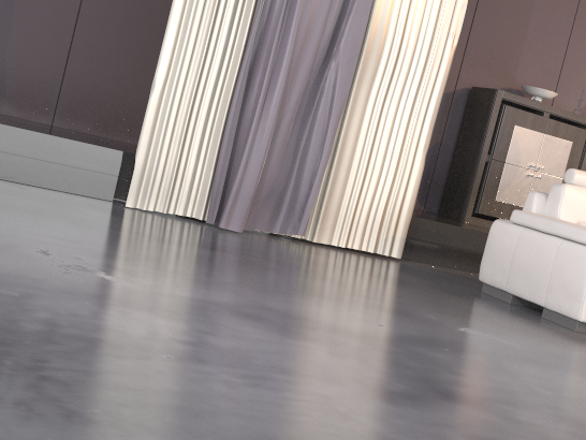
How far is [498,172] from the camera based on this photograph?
739 centimetres

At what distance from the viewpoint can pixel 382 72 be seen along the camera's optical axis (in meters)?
5.97

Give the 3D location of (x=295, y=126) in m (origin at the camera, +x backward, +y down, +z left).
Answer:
(-5.72, -0.57, -0.02)

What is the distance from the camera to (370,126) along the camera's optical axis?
602 cm

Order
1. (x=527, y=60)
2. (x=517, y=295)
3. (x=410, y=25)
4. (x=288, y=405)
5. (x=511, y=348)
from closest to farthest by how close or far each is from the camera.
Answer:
(x=288, y=405) < (x=511, y=348) < (x=517, y=295) < (x=410, y=25) < (x=527, y=60)

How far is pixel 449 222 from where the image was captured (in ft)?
22.4

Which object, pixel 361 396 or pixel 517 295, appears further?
pixel 517 295

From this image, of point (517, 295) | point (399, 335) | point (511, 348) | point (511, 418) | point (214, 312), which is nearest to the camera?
point (511, 418)

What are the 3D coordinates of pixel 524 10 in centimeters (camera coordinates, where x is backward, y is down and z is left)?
(-771, -173, -191)

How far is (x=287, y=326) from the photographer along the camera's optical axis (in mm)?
3191

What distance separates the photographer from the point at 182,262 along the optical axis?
13.1 ft

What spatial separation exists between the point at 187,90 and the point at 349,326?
246 centimetres

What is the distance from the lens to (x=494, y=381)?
312 centimetres

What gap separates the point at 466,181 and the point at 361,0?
2257 millimetres

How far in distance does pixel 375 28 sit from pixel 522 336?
242 cm

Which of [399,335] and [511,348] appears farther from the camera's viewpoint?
[511,348]

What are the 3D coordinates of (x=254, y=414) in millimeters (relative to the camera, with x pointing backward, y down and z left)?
(-2129, 432, 83)

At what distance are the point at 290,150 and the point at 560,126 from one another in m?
2.87

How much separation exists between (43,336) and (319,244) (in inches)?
150

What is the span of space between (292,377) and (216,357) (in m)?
0.21

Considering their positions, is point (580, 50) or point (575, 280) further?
point (580, 50)

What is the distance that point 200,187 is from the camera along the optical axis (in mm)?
5635

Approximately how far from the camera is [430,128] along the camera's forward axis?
620 cm
